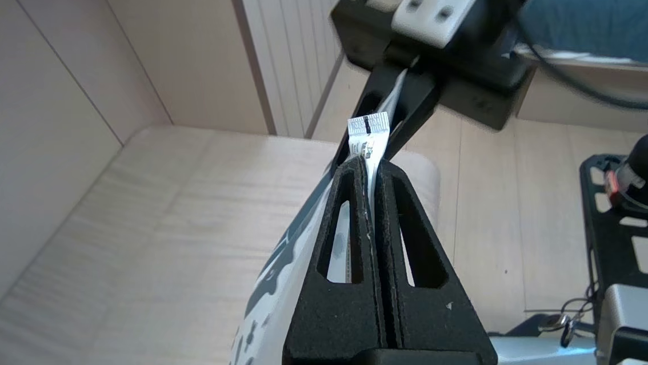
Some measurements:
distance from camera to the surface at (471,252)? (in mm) Approximately 1089 millimeters.
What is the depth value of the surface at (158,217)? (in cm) Approximately 36.9 centimeters.
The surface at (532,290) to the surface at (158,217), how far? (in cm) Approximately 101.9 centimeters.
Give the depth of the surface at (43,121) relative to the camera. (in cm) Approximately 34.8 centimeters.
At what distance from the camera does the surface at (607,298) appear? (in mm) Approximately 422 millimeters.
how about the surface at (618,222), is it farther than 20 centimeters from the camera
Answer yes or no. Yes.
